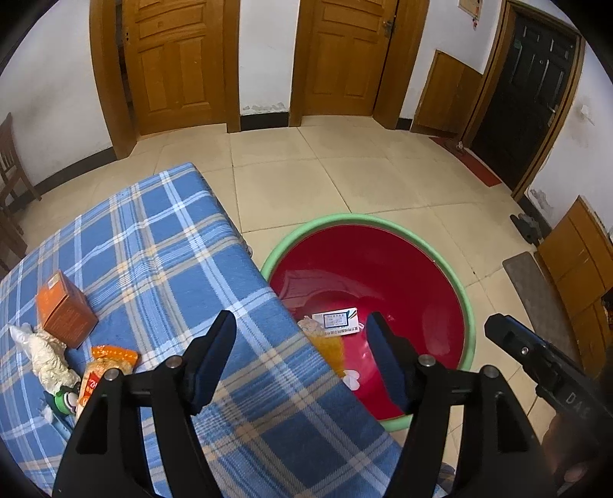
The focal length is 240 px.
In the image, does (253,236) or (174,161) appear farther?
(174,161)

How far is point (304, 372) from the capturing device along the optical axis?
15.5 cm

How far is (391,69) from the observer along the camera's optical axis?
4.703 ft

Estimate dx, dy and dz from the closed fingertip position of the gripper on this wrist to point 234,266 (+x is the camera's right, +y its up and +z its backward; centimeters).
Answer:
(-6.1, 2.3, -7.2)

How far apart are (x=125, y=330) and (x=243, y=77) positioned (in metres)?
1.572

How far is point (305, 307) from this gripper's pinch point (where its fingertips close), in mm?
297

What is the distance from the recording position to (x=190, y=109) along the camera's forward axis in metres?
1.393

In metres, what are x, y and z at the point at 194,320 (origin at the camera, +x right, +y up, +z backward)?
(-0.087, -0.053, -0.169)

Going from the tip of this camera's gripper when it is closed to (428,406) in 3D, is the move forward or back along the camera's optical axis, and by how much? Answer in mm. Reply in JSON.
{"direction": "back", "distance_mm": 79}

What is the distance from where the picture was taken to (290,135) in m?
1.472

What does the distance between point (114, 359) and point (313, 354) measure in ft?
0.525

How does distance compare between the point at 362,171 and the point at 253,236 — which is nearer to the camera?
the point at 253,236

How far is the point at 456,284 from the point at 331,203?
0.892 meters

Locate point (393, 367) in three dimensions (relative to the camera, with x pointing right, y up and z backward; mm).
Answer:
(33, -43, -76)

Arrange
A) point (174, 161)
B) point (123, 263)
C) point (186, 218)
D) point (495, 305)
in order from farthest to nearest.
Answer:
point (174, 161) → point (495, 305) → point (186, 218) → point (123, 263)

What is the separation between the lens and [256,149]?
4.366 ft

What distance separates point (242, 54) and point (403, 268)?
4.964ft

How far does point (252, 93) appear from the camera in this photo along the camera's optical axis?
127.4cm

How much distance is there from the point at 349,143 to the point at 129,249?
61.54 inches

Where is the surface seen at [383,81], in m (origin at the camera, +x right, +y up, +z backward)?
(0.703, 1.511, -1.579)

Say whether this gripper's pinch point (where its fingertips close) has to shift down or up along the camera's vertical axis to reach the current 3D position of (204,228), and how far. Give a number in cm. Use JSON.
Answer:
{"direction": "up", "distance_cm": 6.1}

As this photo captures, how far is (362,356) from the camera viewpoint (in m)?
0.409

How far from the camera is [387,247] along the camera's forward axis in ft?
1.000

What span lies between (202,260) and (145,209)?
12.1 cm

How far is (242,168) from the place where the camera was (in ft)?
3.942

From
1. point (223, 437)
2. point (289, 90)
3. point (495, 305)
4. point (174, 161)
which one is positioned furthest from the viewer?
point (289, 90)
